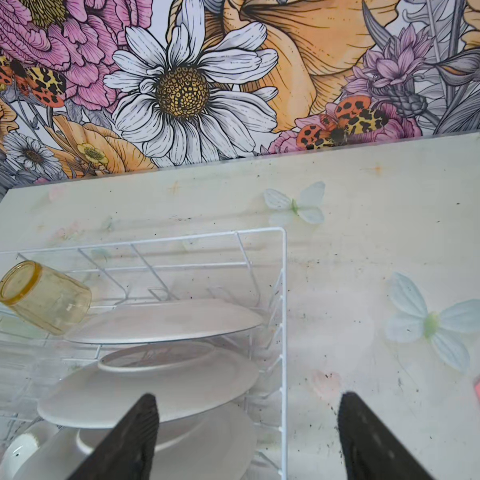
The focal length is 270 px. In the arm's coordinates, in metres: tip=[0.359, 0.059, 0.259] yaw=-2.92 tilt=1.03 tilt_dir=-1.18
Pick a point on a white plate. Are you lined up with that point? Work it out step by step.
White plate: pixel (195, 375)
Spot straight below the gripper: (305, 419)
Offset right in the image ≈ -0.075 m
Offset up in the image ≈ 0.028 m
Image right, in the arm's axes = (cos(yaw), sin(yaw)) = (cos(-2.92), sin(-2.92)) = (-0.976, -0.220)
Image up, in the arm's axes = (-sin(yaw), cos(yaw)) = (0.220, -0.976)
Move = offset right × image right + offset up × image up = -0.075 × (-0.976, -0.220) + 0.028 × (0.220, -0.976) = (0.079, -0.011) m
Goal = tip + move = (0.359, 0.059) + (0.079, -0.011) = (0.438, 0.048) m
Distance to move = √(0.079² + (-0.011)²) = 0.080 m
Lined up (within 0.02 m)? 0.080 ≥ 0.02, so no
